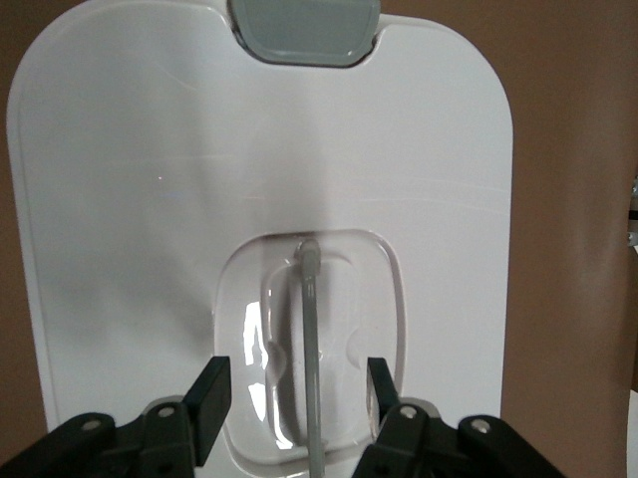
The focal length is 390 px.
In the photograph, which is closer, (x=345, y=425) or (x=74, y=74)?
(x=74, y=74)

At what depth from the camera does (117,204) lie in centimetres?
15.5

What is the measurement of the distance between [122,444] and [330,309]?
107 mm

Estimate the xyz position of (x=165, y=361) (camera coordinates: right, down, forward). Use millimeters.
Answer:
(-69, 53, 171)

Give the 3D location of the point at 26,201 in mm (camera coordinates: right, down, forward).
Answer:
(-114, -16, 147)

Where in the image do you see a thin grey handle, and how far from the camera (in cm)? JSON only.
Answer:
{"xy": [311, 349], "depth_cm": 18.5}

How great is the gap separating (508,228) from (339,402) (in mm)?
135

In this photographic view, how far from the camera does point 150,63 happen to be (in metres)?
0.150

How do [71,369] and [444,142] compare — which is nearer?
[71,369]

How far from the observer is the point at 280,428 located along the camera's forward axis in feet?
0.647

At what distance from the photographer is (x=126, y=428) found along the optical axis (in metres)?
0.115

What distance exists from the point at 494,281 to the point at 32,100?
23.2 centimetres

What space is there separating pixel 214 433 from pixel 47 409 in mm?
82

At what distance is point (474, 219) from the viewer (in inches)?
8.22

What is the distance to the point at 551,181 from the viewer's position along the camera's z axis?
0.406 metres

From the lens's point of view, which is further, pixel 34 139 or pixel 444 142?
pixel 444 142

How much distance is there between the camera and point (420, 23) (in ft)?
0.599

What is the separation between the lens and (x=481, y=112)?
20.0 cm
